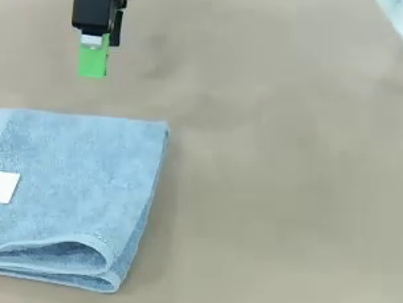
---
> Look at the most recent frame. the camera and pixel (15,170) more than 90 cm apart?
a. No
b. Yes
a. No
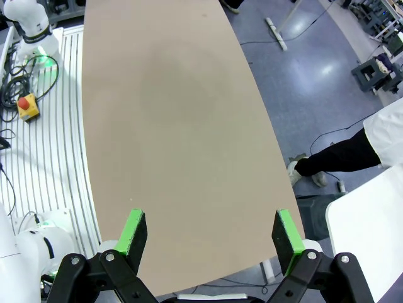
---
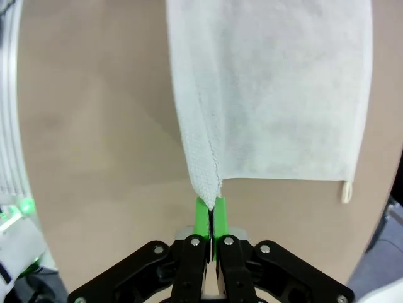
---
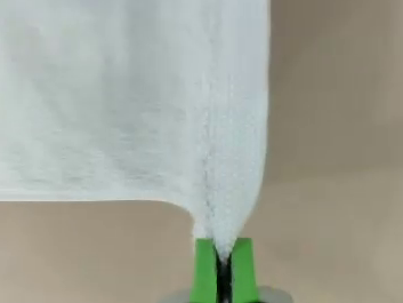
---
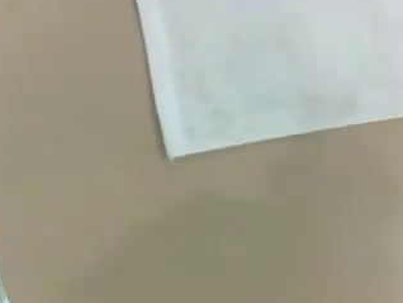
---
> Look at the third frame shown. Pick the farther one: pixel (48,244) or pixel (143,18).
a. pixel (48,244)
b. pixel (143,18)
a. pixel (48,244)
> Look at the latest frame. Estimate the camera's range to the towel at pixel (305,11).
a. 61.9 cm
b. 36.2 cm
b. 36.2 cm
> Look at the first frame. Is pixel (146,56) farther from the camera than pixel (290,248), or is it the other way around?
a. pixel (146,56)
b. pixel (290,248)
a. pixel (146,56)
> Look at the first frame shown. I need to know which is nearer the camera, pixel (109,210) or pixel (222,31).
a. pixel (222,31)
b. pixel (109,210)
b. pixel (109,210)
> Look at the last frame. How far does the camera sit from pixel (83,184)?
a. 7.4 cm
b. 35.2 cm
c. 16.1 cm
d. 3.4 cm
b. 35.2 cm
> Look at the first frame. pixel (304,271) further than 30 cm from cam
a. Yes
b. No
a. Yes
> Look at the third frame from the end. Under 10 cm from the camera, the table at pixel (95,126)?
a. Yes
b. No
b. No
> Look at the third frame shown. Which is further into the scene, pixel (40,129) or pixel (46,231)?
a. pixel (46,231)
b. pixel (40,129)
a. pixel (46,231)
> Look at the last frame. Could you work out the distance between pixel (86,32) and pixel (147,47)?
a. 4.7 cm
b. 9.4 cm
a. 4.7 cm
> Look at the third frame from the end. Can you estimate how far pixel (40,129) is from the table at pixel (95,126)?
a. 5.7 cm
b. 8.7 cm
b. 8.7 cm
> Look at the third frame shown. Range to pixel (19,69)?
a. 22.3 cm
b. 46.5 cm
a. 22.3 cm
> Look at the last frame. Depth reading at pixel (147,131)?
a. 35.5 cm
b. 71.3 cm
a. 35.5 cm
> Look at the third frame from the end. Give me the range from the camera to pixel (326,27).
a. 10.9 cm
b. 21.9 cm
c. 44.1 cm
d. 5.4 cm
b. 21.9 cm
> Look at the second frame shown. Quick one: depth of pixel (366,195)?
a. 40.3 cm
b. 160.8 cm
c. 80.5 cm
c. 80.5 cm
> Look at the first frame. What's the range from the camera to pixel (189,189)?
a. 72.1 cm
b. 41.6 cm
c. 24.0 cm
b. 41.6 cm
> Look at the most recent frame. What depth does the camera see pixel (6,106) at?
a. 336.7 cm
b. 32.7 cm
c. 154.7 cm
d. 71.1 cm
b. 32.7 cm
